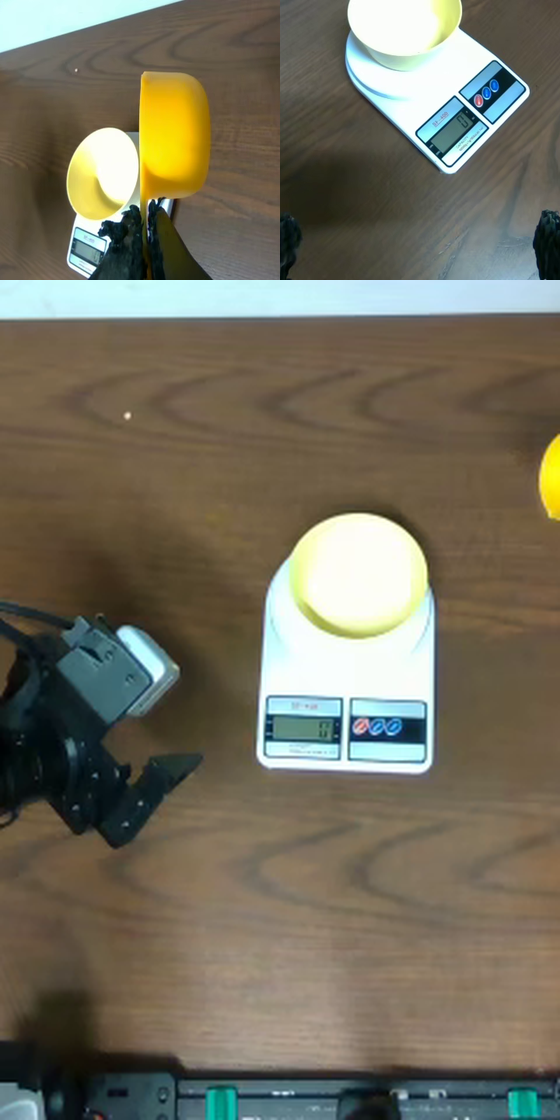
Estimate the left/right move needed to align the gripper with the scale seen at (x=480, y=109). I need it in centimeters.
7.2 centimeters to the right
